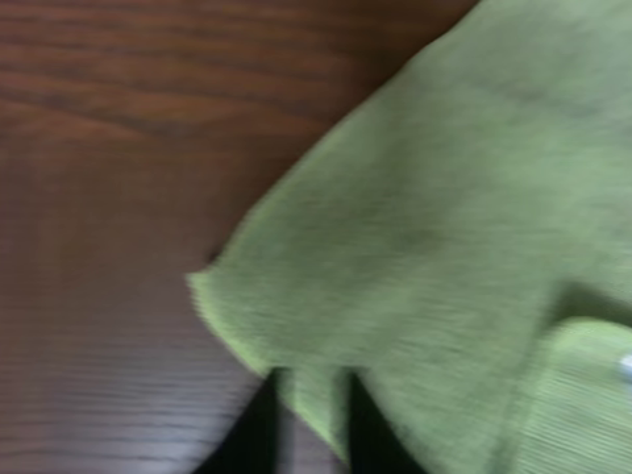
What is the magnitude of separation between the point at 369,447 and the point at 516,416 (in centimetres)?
15.6

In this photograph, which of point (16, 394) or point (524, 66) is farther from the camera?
point (524, 66)

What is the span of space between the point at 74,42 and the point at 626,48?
10.23 inches

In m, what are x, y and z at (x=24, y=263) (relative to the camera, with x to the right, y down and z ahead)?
(-0.123, 0.011, 0.177)

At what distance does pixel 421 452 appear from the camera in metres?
0.181

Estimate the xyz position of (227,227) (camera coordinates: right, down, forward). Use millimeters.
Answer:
(-39, -4, 185)

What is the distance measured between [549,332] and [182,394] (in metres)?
0.162

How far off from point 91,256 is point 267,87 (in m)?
0.106

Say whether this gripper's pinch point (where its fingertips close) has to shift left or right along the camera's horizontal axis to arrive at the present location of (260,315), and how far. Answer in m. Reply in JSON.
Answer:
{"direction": "left", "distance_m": 0.022}

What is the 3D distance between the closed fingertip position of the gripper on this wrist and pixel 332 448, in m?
0.100

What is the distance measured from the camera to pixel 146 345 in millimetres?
177

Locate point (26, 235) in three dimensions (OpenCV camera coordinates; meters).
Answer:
(-0.123, -0.001, 0.179)

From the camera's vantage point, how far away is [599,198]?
0.198m

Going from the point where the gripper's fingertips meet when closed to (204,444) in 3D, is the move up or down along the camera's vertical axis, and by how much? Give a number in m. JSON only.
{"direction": "down", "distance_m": 0.052}

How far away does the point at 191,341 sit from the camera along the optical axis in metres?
0.179

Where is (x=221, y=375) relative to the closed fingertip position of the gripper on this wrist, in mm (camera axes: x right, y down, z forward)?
(-37, 24, 83)

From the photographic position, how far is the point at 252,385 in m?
0.179

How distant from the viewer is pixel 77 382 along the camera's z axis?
0.174 meters

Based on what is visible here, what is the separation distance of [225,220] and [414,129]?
0.094m

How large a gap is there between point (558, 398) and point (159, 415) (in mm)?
172

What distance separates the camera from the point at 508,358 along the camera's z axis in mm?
188

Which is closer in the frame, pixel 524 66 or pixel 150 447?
pixel 150 447

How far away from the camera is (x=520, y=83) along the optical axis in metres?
0.202

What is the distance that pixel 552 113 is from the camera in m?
0.201
